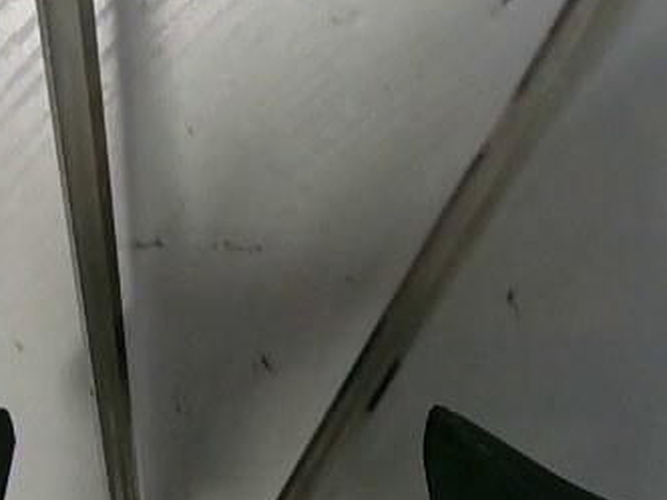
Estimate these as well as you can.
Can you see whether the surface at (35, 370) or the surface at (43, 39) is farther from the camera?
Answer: the surface at (35, 370)
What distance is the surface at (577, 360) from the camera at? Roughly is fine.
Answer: about 159 millimeters
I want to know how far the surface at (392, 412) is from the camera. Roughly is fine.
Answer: about 165 millimeters
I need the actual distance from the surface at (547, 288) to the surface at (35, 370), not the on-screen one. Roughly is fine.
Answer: about 108 millimeters
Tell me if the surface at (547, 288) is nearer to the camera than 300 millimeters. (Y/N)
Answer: Y
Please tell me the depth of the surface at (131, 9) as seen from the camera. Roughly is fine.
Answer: about 140 millimeters
